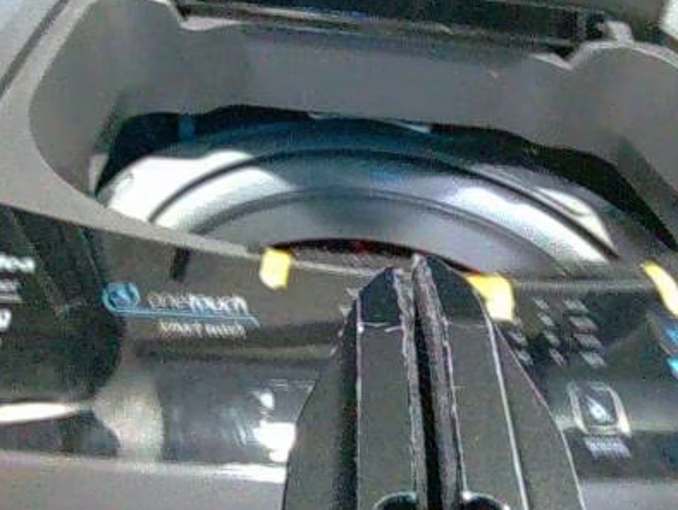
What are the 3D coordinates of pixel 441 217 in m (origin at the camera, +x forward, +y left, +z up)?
(0.599, -0.088, 0.033)

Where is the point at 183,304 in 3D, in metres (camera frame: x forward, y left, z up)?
(0.230, 0.051, -0.016)

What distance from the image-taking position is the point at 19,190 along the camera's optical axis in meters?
0.259

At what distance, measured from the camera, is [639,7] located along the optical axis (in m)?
0.521

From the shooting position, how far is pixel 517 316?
0.815ft

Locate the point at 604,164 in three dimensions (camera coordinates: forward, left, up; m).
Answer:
(0.530, -0.203, 0.070)

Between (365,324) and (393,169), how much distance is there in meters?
0.506

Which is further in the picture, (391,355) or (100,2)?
(100,2)

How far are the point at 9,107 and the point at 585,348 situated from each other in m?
0.263

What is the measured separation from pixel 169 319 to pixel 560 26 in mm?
410

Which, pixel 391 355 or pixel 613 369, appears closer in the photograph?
pixel 391 355

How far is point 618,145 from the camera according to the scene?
0.514 metres

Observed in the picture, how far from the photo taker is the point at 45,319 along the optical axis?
0.717ft

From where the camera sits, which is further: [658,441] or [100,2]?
[100,2]

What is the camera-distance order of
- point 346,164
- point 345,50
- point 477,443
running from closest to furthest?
point 477,443 < point 345,50 < point 346,164

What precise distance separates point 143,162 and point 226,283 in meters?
0.298

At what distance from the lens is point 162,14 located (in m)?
0.452

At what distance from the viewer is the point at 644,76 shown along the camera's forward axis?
492 millimetres

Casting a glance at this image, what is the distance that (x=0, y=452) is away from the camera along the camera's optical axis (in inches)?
7.46

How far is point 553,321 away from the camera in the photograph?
25.0cm

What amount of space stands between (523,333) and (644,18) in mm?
388

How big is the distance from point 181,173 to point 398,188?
0.610 feet

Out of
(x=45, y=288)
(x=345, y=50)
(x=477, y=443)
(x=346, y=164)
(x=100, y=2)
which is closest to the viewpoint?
(x=477, y=443)
